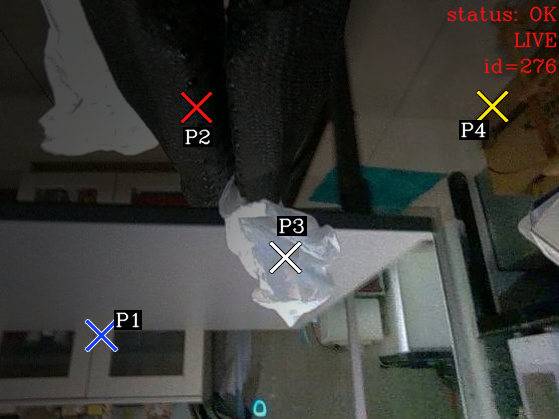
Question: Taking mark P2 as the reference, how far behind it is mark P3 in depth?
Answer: 1.0 inches

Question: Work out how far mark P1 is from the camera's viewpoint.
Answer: 49.7 inches

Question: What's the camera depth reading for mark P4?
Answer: 49.4 inches

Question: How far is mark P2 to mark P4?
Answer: 54.7 inches

